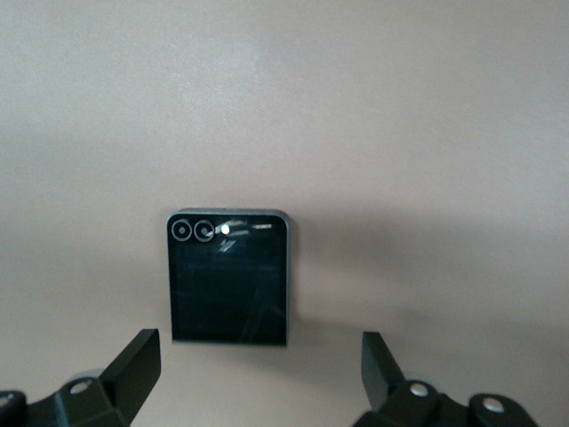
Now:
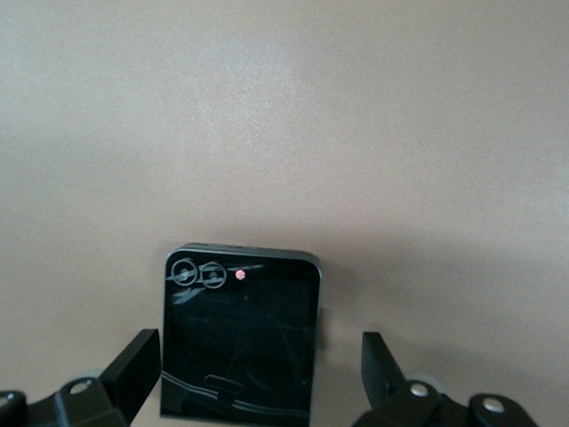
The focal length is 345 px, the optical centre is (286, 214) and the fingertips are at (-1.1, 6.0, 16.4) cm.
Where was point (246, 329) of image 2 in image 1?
[233, 271]
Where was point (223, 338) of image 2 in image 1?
[216, 279]
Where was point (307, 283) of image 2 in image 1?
[277, 235]
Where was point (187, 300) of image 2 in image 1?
[185, 252]
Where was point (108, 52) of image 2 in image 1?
[105, 56]
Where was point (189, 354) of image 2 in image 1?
[191, 293]
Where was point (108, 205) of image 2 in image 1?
[116, 182]
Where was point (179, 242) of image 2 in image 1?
[176, 207]
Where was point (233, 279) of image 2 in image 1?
[220, 233]
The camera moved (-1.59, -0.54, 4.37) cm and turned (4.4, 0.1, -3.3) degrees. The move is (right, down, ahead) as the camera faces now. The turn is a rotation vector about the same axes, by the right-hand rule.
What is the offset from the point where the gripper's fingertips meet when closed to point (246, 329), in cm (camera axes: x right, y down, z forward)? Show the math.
Same point in image 1: (233, 271)
Lens distortion: small
With the camera's turn undone = (233, 271) rotated by (-4.4, -0.1, 3.3) degrees = (228, 295)
Shift in y = 295 − 329 = -34 px
Pixels from centre = 295 − 214 = 81 px
Depth = (focal length × move down − pixels from centre × move ahead) / shift = (345 × (-0.54) − 81 × 4.37) / (-34) = (-186.3 − 353.97) / (-34) = -540.27 / (-34) = 15.9 cm
Right of the camera = (x − centre x) × depth / focal length = (246 − 286) × 15.9 / 345 = -1.8 cm
Down from the camera = (y − centre y) × depth / focal length = (329 − 214) × 15.9 / 345 = 5.3 cm
From the fingertips = (right, down, depth) − fingertips = (-1.8, 5.3, 15.9) − (-1.1, 6.0, 16.4) = (-0.7, -0.7, -0.5) cm
Between the fingers? yes
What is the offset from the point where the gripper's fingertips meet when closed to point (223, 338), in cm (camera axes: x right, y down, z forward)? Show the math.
Same point in image 1: (216, 279)
Lens distortion: small
With the camera's turn undone = (216, 279) rotated by (-4.4, -0.1, 3.3) degrees = (210, 303)
Shift in y = 303 − 338 = -35 px
Pixels from centre = 303 − 214 = 89 px
Depth = (focal length × move down − pixels from centre × move ahead) / shift = (345 × (-0.54) − 89 × 4.37) / (-35) = (-186.3 − 388.93) / (-35) = -575.23 / (-35) = 16.4 cm
Right of the camera = (x − centre x) × depth / focal length = (223 − 286) × 16.4 / 345 = -3.0 cm
Down from the camera = (y − centre y) × depth / focal length = (338 − 214) × 16.4 / 345 = 5.9 cm
From the fingertips = (right, down, depth) − fingertips = (-3.0, 5.9, 16.4) − (-1.1, 6.0, 16.4) = (-1.9, -0.1, 0.0) cm
Between the fingers? yes
